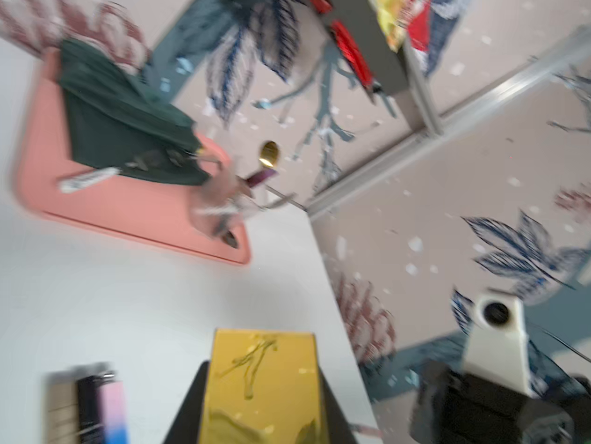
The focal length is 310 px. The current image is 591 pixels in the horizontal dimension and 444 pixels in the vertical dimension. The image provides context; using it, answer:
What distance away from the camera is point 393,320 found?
0.861 metres

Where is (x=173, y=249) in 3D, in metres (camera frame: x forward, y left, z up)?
(0.446, 0.179, -0.037)

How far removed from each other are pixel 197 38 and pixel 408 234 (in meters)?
0.679

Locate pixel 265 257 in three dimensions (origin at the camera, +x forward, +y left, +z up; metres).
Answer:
(0.660, 0.066, -0.068)

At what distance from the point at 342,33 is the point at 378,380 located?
76.1 centimetres

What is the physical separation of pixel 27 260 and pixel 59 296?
4.4 cm

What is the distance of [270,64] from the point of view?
23.35 inches

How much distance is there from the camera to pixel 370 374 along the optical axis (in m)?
0.866

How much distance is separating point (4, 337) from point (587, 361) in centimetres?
90.0

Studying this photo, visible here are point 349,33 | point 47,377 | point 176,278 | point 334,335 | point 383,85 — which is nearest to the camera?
point 47,377

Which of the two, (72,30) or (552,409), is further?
(72,30)

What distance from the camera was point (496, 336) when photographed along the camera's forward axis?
0.313 m

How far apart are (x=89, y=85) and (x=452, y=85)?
2.561 ft

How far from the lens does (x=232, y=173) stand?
475mm

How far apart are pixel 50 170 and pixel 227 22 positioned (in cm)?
35.0

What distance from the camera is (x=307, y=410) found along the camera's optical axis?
0.064 metres

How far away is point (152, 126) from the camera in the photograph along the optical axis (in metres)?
0.497

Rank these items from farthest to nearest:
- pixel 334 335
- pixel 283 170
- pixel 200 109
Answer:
pixel 283 170
pixel 334 335
pixel 200 109

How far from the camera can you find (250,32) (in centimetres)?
52.6

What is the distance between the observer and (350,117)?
0.801 meters

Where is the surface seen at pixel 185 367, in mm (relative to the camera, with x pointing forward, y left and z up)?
(390, 137, -167)

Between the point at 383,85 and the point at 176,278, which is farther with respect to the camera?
the point at 383,85

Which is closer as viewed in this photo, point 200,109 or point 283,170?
point 200,109
